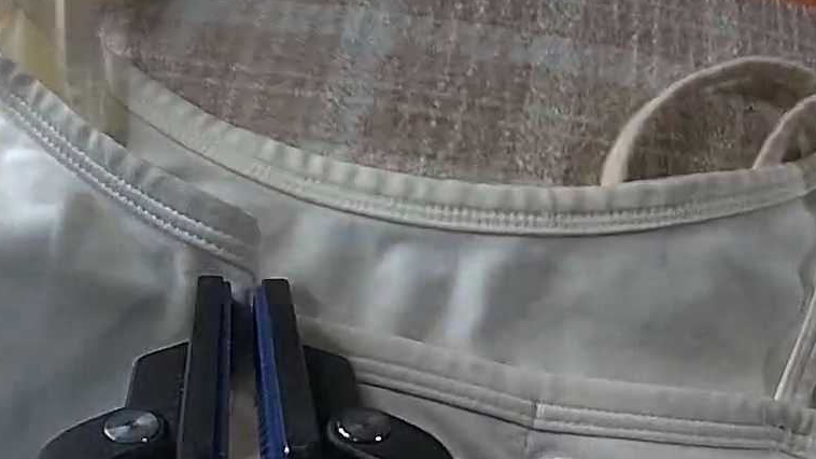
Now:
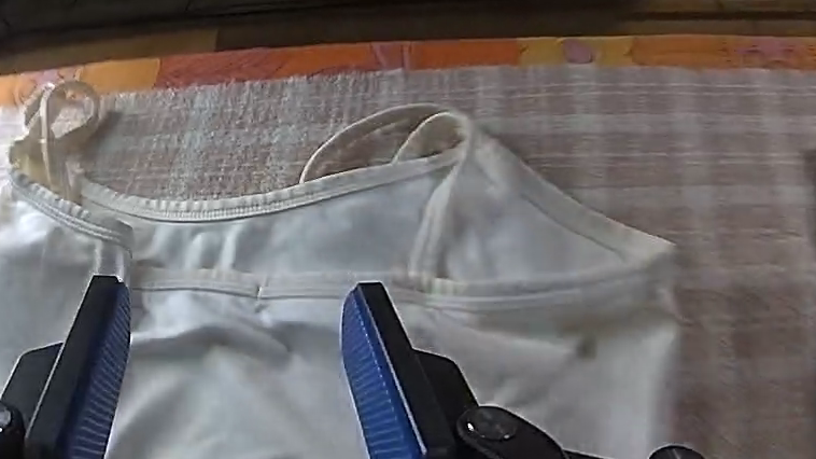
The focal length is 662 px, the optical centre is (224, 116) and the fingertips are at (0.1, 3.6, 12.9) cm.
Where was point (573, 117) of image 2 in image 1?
out of view
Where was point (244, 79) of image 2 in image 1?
out of view
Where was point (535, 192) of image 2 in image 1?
out of view
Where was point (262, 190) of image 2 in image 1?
[525, 169]
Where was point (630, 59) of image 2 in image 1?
out of view
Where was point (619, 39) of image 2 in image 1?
out of view
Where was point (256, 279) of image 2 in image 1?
[531, 384]
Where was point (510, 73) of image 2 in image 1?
out of view
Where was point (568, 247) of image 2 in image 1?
out of view
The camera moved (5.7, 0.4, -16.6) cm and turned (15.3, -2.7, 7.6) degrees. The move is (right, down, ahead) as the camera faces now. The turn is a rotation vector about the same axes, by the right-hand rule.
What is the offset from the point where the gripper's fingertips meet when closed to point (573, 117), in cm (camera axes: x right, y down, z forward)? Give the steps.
Same point in image 1: out of view, so can't triangulate
Estimated depth ~ 25.5 cm
Right of the camera ~ 14.9 cm
Down from the camera ~ 0.1 cm
From the fingertips = (right, down, depth) - fingertips = (14.9, 0.1, 25.5) - (0.1, 3.6, 12.9) = (14.8, -3.5, 12.6) cm
Would closing now pinch that exact spot? no
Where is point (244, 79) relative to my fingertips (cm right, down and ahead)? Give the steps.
Same point in image 1: out of view, so can't triangulate
Estimated depth ~ 34.0 cm
Right of the camera = (x - centre x) * depth / focal length = (244 - 224) * 34.0 / 662 = 1.0 cm
Down from the camera = (y - centre y) * depth / focal length = (79 - 116) * 34.0 / 662 = -1.9 cm
From the fingertips = (right, down, depth) - fingertips = (1.0, -1.9, 34.0) - (0.1, 3.6, 12.9) = (0.9, -5.5, 21.1) cm
Would closing now pinch that exact spot? no
